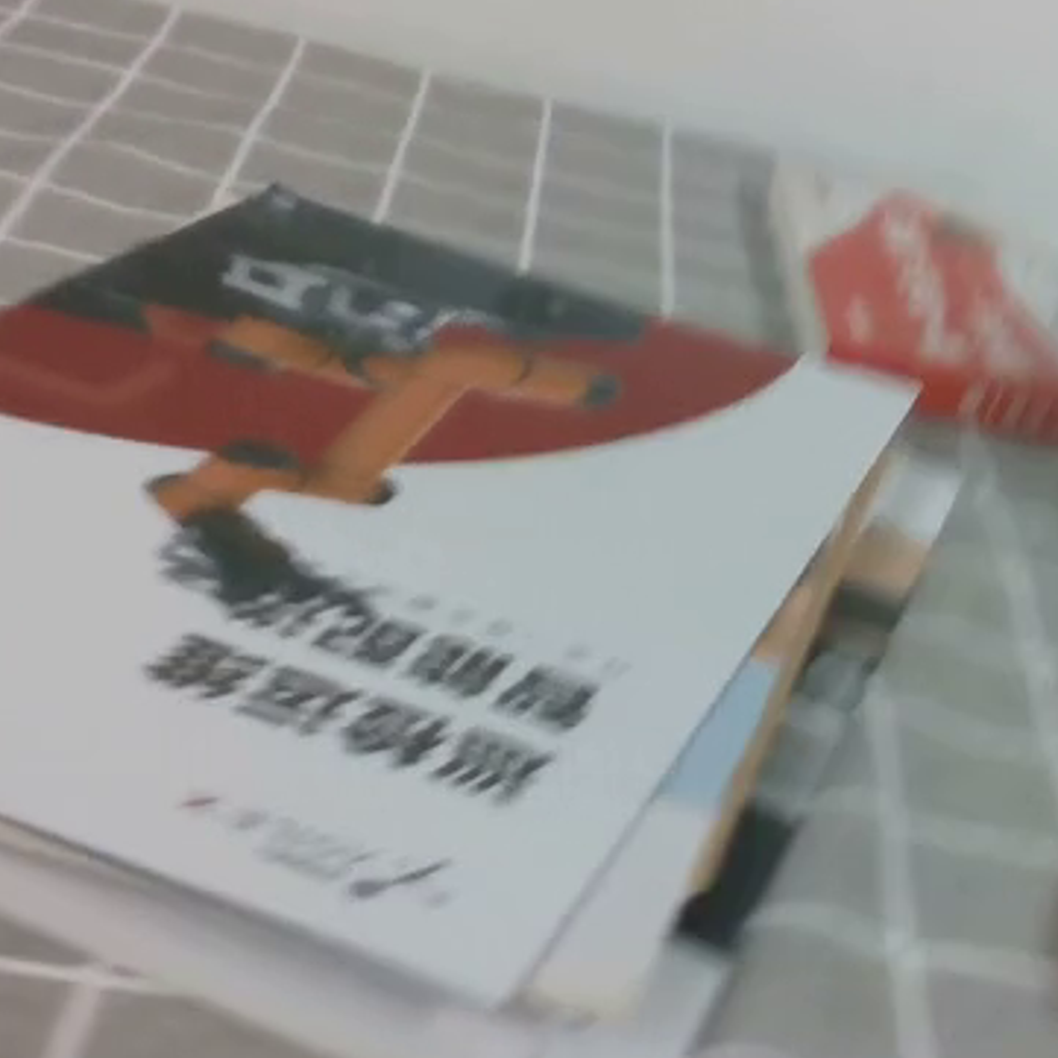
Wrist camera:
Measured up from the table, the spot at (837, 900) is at 0.0 cm.
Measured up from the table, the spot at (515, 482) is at 1.6 cm.
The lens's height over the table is 22.4 cm.
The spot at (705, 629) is 1.9 cm above the table.
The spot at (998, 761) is 0.0 cm above the table.
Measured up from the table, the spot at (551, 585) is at 1.8 cm.
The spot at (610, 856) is 1.9 cm above the table.
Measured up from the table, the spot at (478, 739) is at 1.9 cm.
